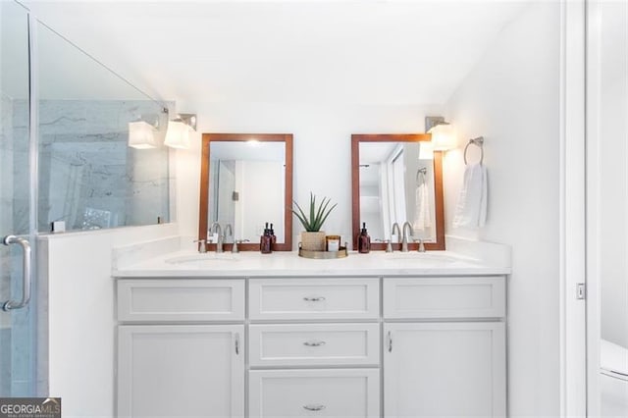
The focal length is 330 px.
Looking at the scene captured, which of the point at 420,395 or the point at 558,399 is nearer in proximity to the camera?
the point at 558,399

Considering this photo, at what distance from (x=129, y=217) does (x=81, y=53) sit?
2.62 feet

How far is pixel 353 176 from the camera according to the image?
2227mm

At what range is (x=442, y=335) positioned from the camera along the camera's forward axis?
1.56m

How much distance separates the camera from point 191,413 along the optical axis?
5.04ft

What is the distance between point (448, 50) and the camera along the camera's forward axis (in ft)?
5.95

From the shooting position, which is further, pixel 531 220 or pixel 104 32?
pixel 104 32

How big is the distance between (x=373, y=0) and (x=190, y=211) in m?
1.64

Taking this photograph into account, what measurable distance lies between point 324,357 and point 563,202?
118 centimetres

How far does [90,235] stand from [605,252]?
6.62ft

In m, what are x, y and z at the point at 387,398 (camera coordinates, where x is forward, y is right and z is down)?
(1.54, 0.34, 0.89)

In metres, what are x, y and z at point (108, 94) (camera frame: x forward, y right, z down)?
(1.64, -1.02, -0.57)

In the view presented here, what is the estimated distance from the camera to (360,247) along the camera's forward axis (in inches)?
85.0

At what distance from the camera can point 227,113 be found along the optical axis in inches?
88.6

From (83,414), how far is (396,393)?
1.36 metres

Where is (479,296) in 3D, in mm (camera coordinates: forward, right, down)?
(1573, 787, 418)

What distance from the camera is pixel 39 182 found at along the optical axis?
124cm

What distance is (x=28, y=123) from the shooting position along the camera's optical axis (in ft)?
3.90

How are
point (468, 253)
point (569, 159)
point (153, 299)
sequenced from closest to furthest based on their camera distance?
point (569, 159) → point (153, 299) → point (468, 253)

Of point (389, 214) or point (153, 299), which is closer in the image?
point (153, 299)

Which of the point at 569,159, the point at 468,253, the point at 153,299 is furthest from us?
the point at 468,253

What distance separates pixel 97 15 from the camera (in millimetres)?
1578

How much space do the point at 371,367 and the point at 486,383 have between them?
0.55m
